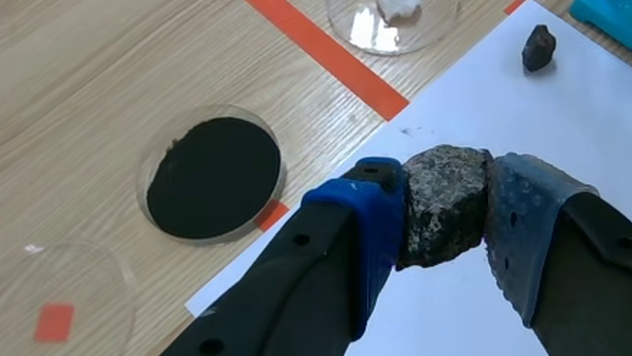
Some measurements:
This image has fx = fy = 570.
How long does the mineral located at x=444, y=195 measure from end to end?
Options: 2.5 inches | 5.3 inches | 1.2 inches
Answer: 1.2 inches
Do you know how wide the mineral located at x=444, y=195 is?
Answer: 0.8 inches
